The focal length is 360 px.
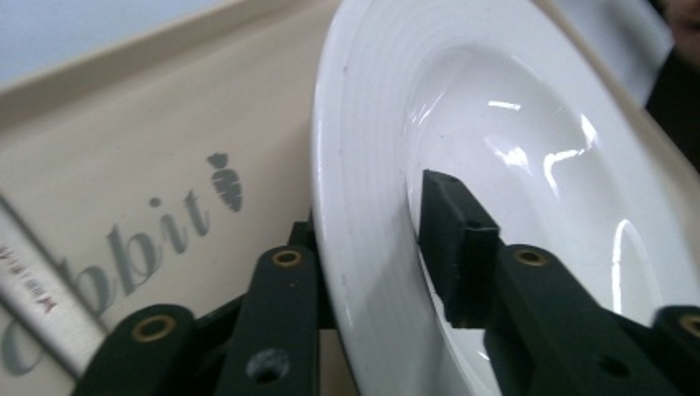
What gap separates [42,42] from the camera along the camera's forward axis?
108 mm

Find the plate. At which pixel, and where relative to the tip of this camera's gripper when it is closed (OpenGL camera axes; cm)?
(529, 149), offset (7.6, 2.5, -6.0)

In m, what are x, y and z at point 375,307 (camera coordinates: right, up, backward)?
(0.005, -0.023, -0.074)

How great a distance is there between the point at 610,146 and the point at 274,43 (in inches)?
6.47

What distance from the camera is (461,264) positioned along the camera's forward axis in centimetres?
7.5

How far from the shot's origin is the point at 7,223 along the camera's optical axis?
3.44 inches

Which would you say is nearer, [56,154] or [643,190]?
[56,154]

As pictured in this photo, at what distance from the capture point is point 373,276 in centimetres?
7.7

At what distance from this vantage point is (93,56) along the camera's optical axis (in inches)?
3.93

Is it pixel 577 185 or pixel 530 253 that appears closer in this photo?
pixel 530 253

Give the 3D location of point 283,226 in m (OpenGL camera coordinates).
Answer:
(-0.022, -0.010, -0.120)

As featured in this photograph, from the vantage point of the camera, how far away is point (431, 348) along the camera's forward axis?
0.07 metres

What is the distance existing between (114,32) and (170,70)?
24 mm

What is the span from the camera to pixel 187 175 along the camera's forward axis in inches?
4.36

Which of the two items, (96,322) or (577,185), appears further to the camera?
(577,185)

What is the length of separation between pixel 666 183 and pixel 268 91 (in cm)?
28.1

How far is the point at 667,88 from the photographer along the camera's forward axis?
32.7 centimetres

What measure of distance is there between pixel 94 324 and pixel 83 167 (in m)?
0.04
